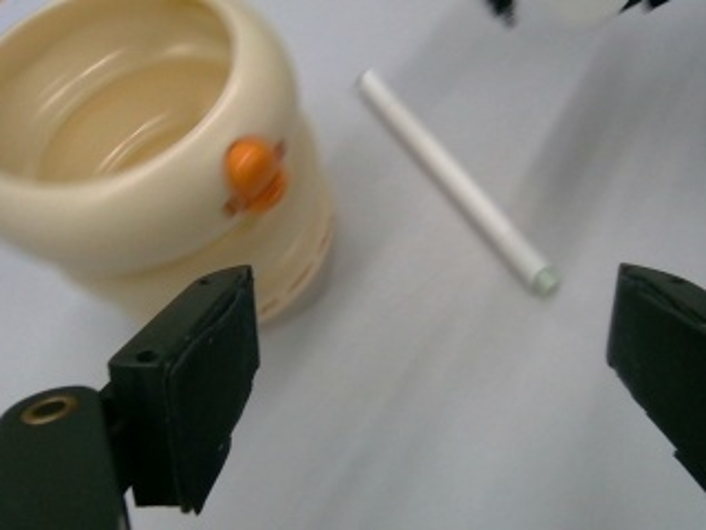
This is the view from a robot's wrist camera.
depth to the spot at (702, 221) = 8 inches
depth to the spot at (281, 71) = 6 inches
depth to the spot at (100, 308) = 9 inches
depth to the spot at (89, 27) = 6 inches
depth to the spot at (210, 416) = 3 inches
